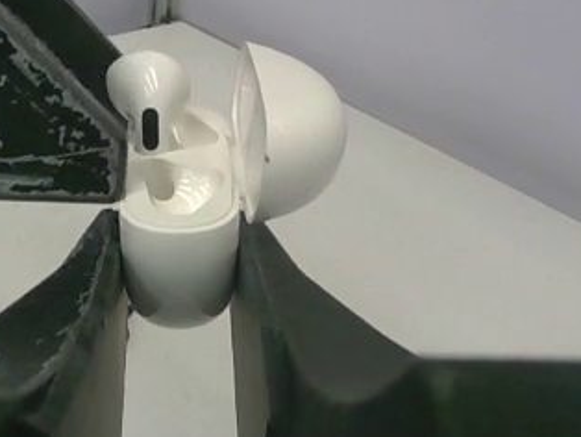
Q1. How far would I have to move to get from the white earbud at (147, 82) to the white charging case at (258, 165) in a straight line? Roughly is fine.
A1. About 0.03 meters.

